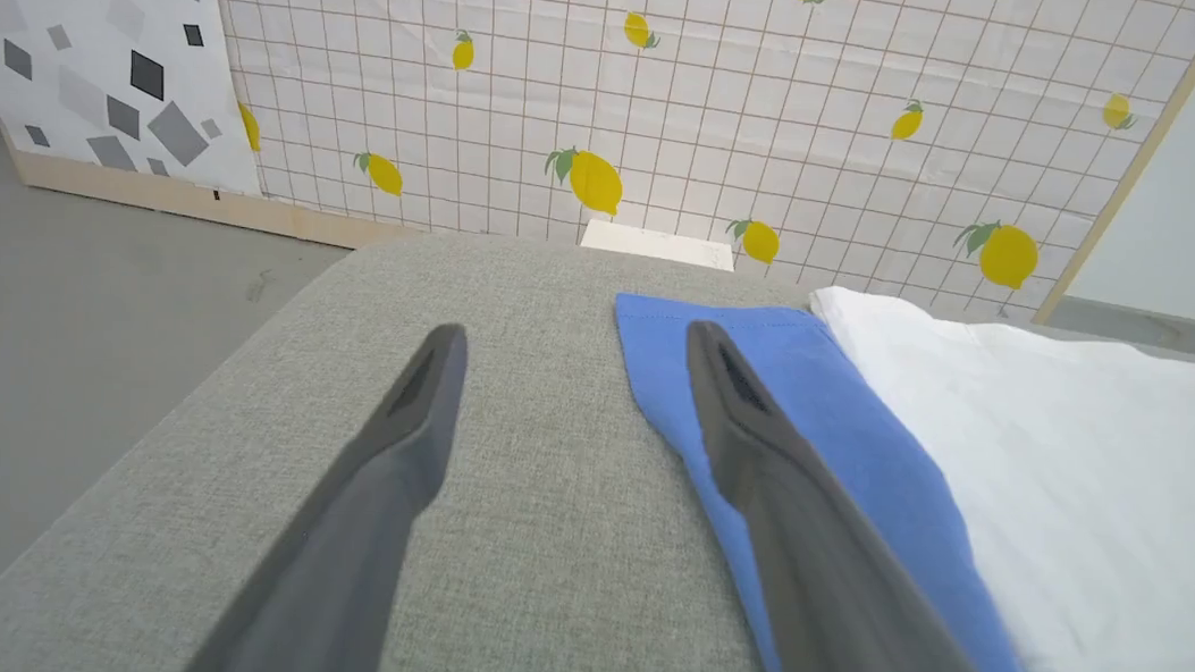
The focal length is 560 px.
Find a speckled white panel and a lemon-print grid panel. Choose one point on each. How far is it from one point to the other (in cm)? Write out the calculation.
Speckled white panel: at (91, 49), depth ≈ 88.0 cm
Lemon-print grid panel: at (680, 83), depth ≈ 73.9 cm
Difference across the image ≈ 92.5 cm
Depth difference = 88.0 − 73.9 = 14.1 cm
Straight-line distance = √(difference across the image² + depth difference²) = √(92.5² + 14.1²) = 93.6 cm
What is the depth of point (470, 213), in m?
0.913
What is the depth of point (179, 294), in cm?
88.5
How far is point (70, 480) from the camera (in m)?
0.610
